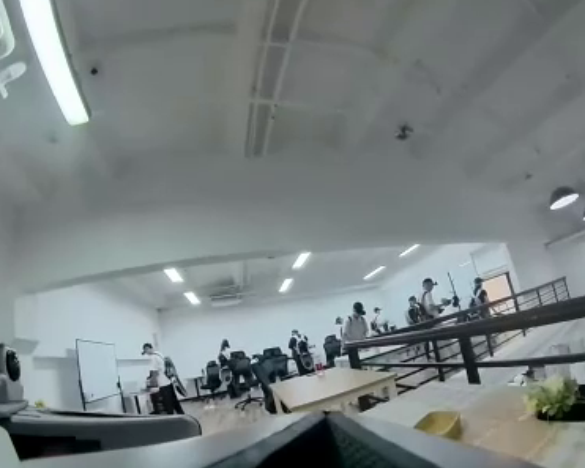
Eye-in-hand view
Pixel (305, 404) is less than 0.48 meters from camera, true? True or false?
False
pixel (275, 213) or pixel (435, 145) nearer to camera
Pixel (275, 213)
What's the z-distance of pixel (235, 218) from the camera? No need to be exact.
2.7 meters
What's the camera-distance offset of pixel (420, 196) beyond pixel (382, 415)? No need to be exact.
2.9 meters
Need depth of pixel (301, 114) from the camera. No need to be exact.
2.9 meters
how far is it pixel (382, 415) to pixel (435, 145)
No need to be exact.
4.2 meters
